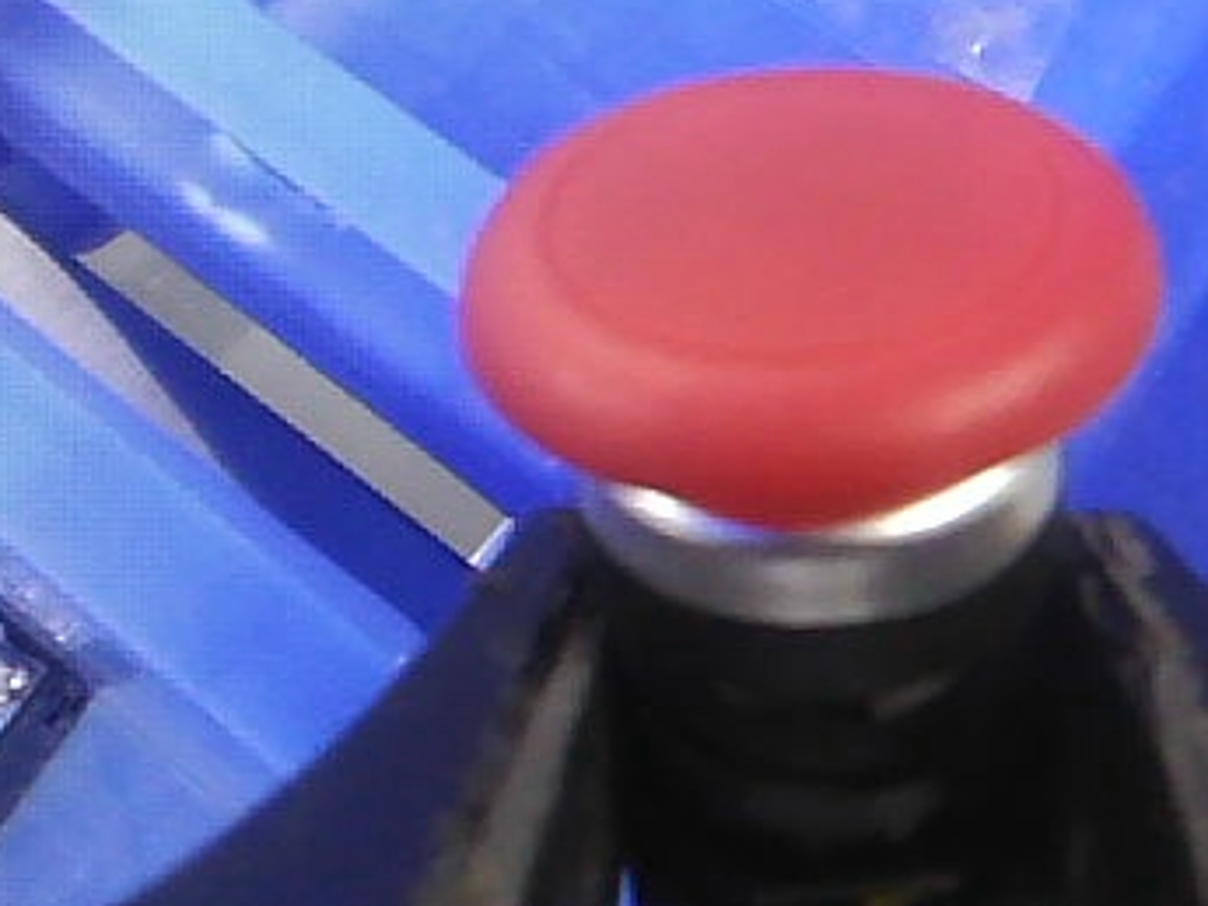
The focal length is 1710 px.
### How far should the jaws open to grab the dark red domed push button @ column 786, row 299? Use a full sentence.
Edge to edge, the dark red domed push button @ column 786, row 299 spans 3.8 centimeters.

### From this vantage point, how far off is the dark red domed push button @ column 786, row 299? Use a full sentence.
From the lens, the dark red domed push button @ column 786, row 299 is about 9.1 centimeters away.

